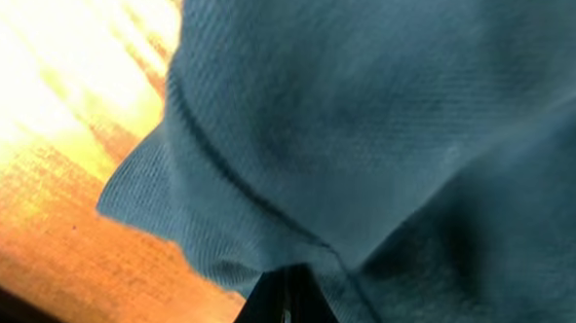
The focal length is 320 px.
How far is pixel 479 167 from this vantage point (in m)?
0.098

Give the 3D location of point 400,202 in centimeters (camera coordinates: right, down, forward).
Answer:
(3.6, 1.3, 10.2)

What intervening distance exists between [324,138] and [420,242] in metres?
0.055

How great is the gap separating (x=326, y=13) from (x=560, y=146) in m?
0.080

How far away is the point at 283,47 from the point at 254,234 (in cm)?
5.7

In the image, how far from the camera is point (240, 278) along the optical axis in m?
0.115

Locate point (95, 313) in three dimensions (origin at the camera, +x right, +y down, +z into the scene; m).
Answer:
(-0.087, 0.069, 0.141)

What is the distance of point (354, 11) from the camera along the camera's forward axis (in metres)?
0.078

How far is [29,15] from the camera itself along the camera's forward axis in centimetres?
8.3

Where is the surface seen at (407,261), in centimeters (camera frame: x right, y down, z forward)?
(4.4, 3.7, 11.5)

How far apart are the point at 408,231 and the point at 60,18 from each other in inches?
4.84

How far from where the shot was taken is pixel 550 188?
0.323 feet

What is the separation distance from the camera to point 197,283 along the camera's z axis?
12.9 centimetres

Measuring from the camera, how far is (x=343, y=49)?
82 millimetres

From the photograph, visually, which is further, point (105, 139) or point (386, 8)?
point (105, 139)

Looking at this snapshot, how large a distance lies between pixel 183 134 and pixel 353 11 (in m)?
0.055

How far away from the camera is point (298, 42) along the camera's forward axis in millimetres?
80

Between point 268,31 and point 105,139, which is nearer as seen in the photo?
point 268,31

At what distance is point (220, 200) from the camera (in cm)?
9.7
